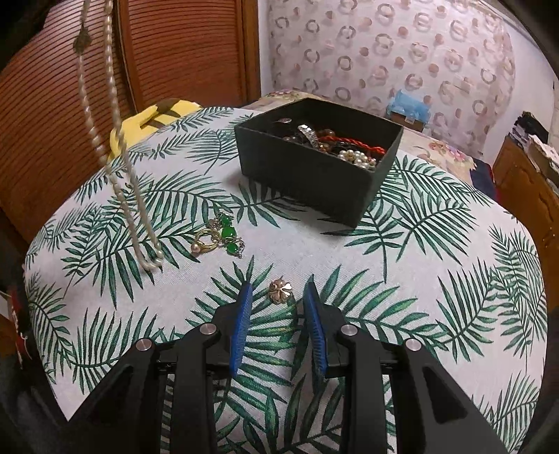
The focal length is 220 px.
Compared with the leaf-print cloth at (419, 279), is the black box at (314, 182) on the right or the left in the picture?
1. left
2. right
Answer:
1
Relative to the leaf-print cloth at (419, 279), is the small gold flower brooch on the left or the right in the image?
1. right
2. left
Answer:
2
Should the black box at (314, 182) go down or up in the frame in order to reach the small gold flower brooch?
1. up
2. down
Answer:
2
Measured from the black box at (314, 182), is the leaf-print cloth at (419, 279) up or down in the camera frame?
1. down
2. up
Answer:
1
